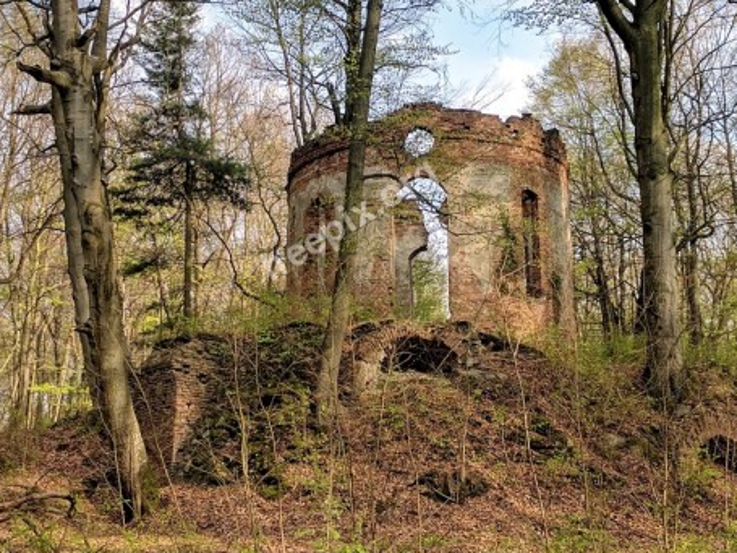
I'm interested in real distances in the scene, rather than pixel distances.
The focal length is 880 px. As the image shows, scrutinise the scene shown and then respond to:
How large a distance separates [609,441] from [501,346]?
3.04 m

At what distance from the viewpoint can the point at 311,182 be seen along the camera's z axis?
20.4 metres

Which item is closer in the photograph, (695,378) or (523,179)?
(695,378)

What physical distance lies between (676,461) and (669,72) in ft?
43.4

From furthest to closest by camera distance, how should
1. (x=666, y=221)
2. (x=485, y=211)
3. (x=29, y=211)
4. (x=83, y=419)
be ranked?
(x=29, y=211) > (x=485, y=211) > (x=83, y=419) > (x=666, y=221)

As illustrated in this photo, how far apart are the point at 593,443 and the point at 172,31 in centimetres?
1476

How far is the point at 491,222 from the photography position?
1863 centimetres

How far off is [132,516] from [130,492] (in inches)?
10.9

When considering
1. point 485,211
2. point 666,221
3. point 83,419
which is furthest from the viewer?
point 485,211

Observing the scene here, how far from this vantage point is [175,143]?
20.8 m

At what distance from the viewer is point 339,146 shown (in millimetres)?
19822

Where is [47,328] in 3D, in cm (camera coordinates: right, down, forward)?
(-950, 154, 2648)

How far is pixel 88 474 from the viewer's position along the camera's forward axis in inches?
473

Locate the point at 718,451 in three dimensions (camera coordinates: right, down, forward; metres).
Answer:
(4.70, 2.35, 11.74)

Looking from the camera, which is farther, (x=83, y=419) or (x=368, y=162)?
(x=368, y=162)

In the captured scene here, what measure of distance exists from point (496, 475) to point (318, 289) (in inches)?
267

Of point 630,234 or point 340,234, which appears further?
point 630,234

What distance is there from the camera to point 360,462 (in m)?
11.4

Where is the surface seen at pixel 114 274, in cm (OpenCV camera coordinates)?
(-301, -2, 1057)

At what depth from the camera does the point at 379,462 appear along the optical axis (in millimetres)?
11284

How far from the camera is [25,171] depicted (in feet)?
76.1

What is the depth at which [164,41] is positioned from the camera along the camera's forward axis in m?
21.3

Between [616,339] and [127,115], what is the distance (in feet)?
49.7
